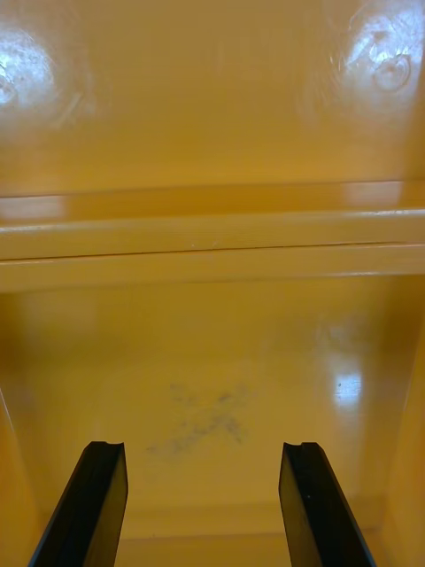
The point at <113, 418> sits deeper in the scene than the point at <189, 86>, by 8 centimetres.
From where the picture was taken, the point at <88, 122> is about 19 centimetres away.
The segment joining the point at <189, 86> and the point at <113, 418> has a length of 23 centimetres.
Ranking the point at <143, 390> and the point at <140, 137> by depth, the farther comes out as the point at <143, 390>.
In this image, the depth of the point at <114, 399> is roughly 25 centimetres.
